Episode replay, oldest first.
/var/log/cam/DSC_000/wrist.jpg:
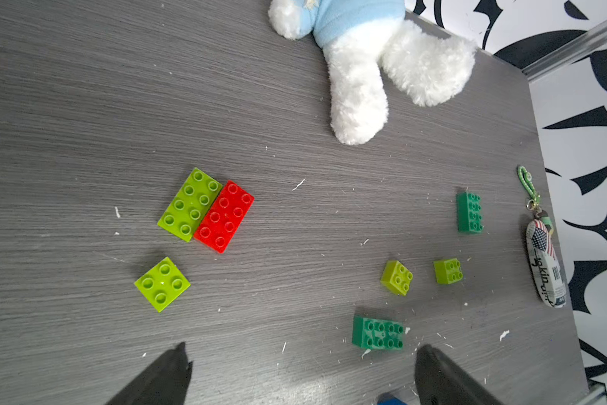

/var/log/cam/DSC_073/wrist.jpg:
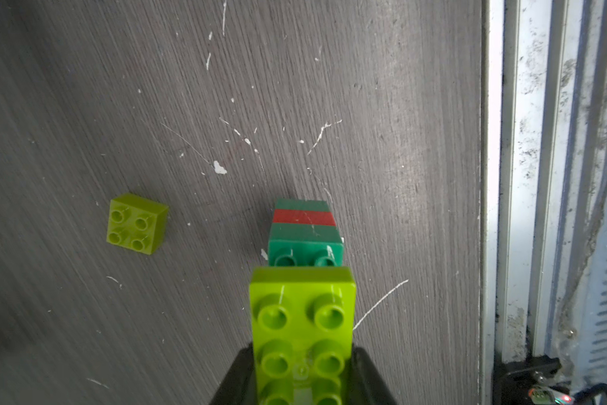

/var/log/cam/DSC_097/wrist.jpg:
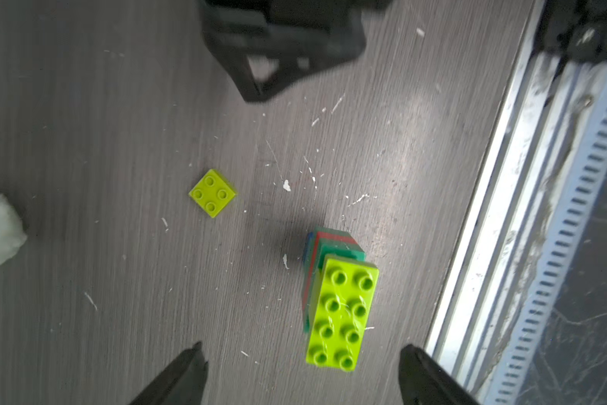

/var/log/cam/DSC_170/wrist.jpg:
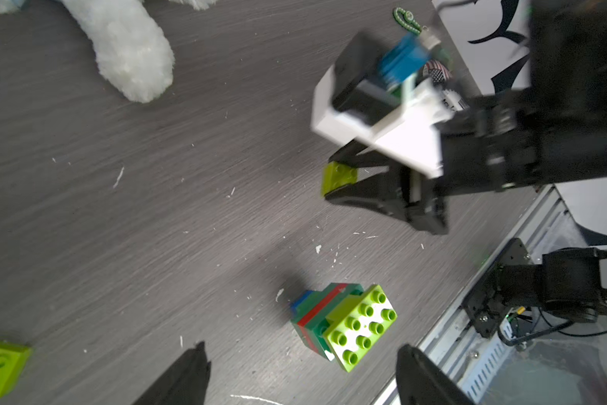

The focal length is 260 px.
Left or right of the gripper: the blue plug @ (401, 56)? right
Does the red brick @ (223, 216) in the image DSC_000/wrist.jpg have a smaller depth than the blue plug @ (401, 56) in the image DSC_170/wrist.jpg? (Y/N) N
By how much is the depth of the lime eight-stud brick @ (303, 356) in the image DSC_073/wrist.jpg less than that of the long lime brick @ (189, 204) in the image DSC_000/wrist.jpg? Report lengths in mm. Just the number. 171
